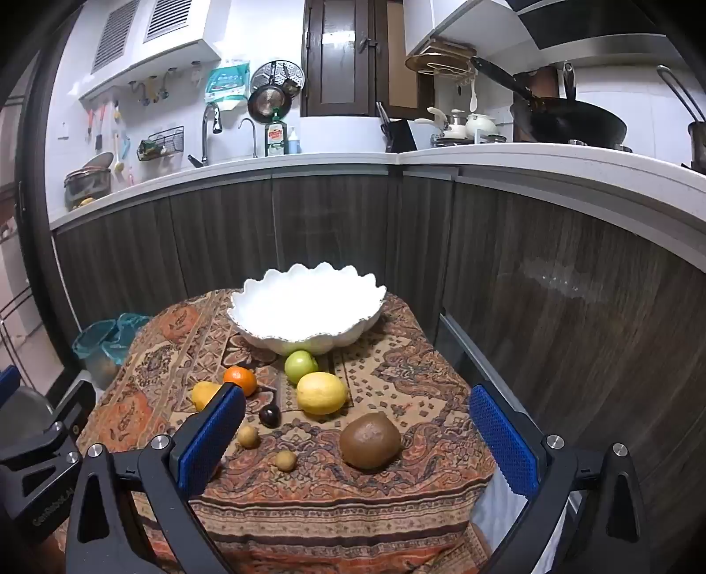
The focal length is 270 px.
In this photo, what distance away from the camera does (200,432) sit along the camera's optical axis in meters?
0.071

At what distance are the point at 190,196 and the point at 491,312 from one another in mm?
976

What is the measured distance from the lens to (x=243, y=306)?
1.589ft

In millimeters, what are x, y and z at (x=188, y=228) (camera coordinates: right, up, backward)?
(-613, 272, -828)

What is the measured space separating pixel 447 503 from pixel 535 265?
32.6 cm

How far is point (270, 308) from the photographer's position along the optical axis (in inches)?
21.07

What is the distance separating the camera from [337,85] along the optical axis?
114.3 centimetres

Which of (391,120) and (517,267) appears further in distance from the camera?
(391,120)

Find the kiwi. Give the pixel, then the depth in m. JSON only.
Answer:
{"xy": [370, 439], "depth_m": 0.243}

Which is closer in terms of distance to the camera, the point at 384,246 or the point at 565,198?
the point at 565,198

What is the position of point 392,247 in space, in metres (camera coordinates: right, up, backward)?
(0.128, 0.206, -0.987)

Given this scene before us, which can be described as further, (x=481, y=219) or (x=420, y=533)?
(x=481, y=219)

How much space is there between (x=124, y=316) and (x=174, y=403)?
0.991m

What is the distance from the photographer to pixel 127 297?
2.918ft

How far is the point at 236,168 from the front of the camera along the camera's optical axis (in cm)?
75.4

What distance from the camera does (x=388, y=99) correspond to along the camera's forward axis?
1224 mm

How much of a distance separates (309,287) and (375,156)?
20.76 inches

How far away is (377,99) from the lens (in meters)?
1.217
